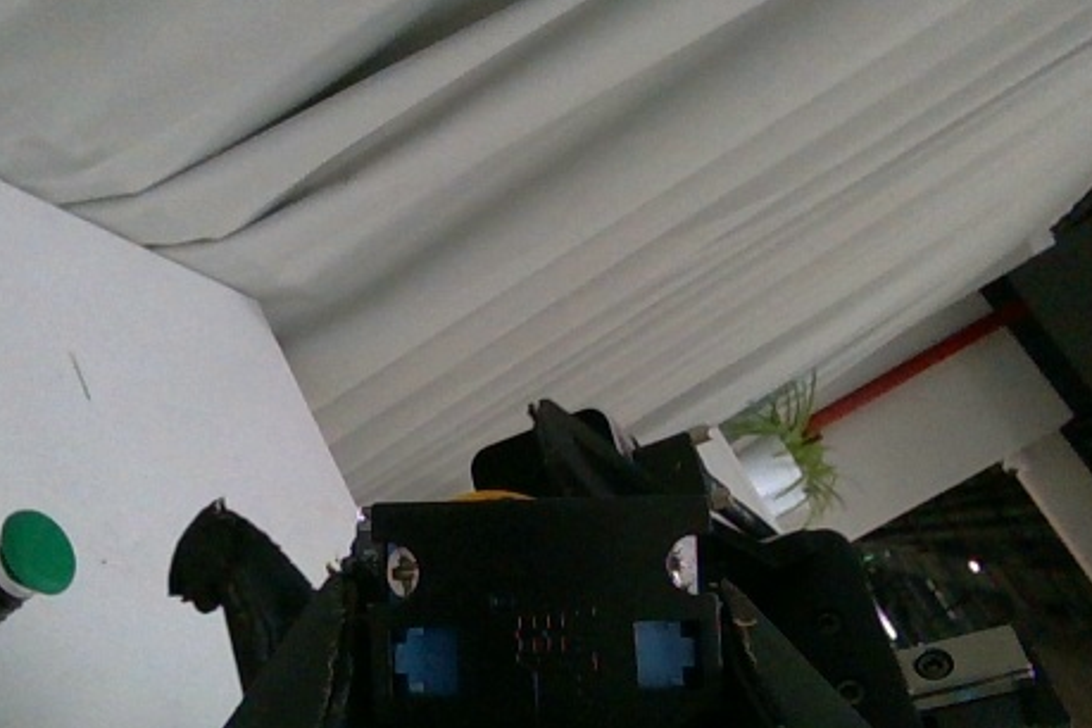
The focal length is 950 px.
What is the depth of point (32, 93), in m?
0.59
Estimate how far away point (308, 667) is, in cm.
7.9
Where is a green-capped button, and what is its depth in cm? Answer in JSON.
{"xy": [34, 543], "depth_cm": 38.7}
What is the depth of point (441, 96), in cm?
77.9
